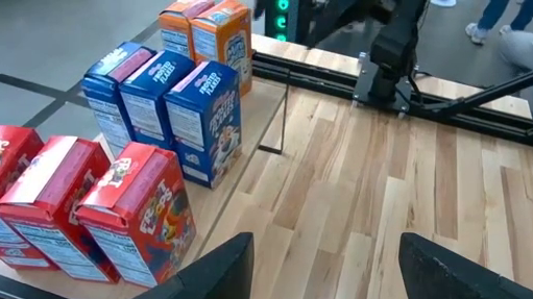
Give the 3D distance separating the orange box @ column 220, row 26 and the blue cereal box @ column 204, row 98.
About 14.1 cm.
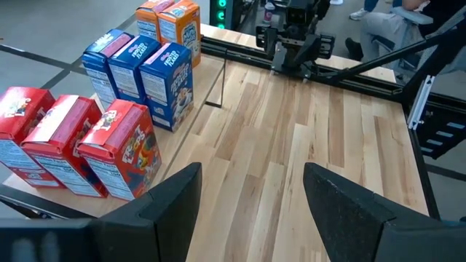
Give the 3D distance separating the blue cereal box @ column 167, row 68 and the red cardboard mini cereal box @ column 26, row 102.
About 15.9 cm.
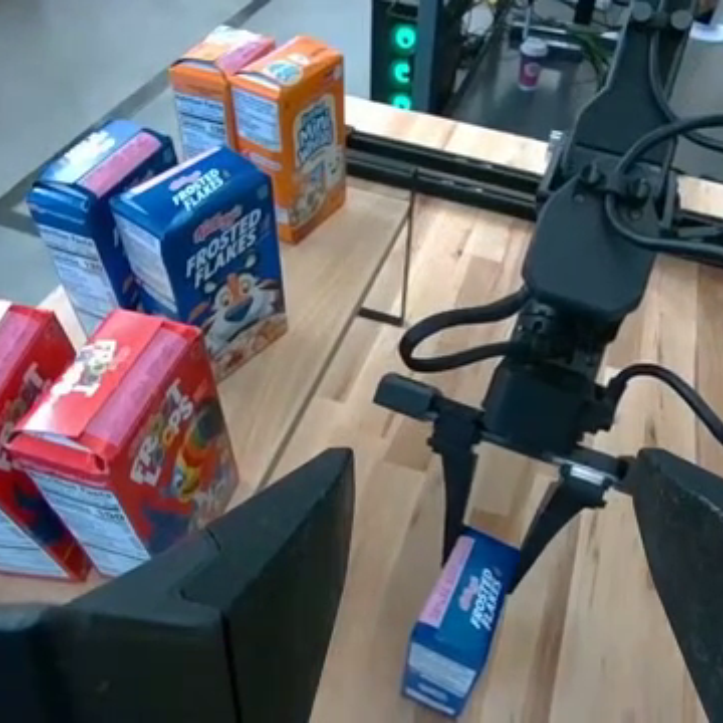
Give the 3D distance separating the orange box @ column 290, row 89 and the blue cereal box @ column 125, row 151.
About 11.8 cm.
